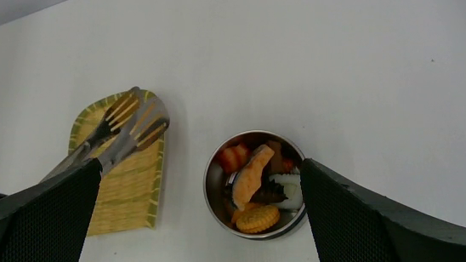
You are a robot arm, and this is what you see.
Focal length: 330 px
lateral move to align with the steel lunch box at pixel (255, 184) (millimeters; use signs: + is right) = 57
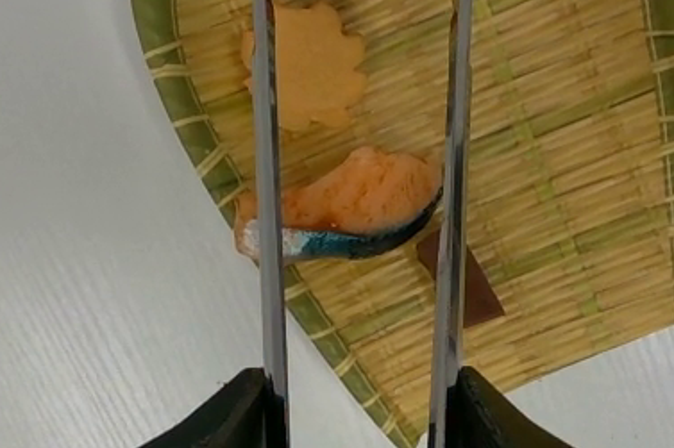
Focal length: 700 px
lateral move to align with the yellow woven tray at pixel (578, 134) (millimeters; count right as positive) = 76
